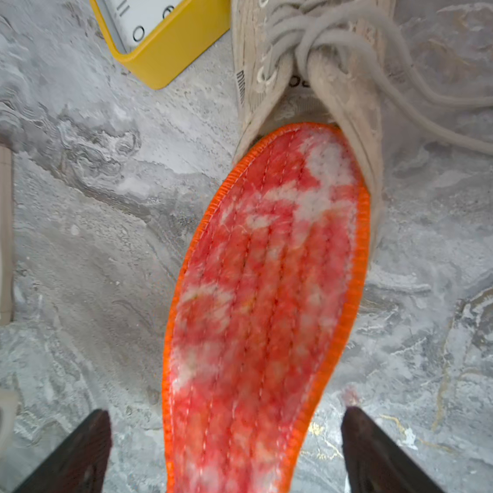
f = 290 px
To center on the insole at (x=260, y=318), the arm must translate right.
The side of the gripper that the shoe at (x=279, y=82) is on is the right.
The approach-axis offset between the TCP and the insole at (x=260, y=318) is 0.028 m.
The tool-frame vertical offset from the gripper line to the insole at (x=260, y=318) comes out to 0.019 m up.
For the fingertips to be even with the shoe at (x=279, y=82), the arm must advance 0.087 m.
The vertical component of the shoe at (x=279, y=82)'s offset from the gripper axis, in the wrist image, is 0.095 m up.
